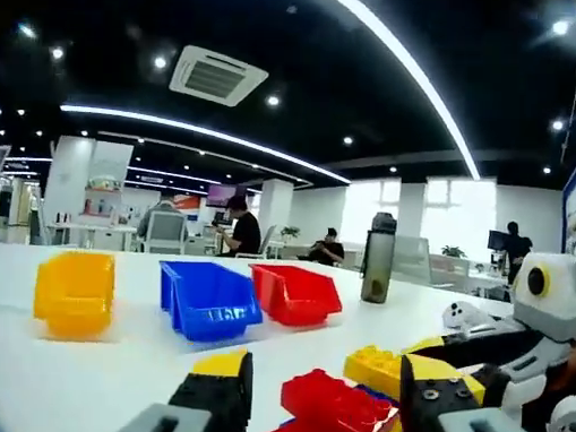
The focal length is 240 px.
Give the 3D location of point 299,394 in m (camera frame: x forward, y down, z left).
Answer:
(0.107, 0.099, -0.003)

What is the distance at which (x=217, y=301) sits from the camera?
1.299 ft

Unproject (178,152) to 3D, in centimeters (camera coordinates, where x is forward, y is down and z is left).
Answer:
(521.7, -159.6, 266.5)

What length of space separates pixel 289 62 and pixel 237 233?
2025mm

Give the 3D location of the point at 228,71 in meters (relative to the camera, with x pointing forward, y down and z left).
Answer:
(2.118, -1.518, 0.662)

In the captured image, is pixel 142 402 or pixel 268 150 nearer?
pixel 142 402

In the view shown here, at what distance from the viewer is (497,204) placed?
337.3 centimetres

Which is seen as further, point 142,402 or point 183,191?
point 183,191

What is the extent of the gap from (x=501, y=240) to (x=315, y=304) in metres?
4.60

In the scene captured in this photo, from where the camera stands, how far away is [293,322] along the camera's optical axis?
357 mm

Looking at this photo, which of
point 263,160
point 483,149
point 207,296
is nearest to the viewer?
point 207,296

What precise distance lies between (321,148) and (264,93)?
199.9 cm

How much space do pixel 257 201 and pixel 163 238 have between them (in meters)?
4.30

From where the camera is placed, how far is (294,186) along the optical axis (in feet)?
22.25

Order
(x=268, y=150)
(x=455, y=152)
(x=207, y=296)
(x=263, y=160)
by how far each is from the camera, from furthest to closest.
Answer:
(x=263, y=160) > (x=268, y=150) > (x=455, y=152) > (x=207, y=296)

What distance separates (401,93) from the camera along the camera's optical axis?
246.6 cm

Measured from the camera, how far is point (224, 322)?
27.1 cm

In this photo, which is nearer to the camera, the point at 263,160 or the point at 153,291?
the point at 153,291

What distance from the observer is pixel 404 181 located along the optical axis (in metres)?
5.09

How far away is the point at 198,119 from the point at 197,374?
4.22 metres

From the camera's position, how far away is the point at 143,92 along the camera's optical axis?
260.7cm

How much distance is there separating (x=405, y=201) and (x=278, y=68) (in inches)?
156.23

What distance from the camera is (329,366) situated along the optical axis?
23.4 cm
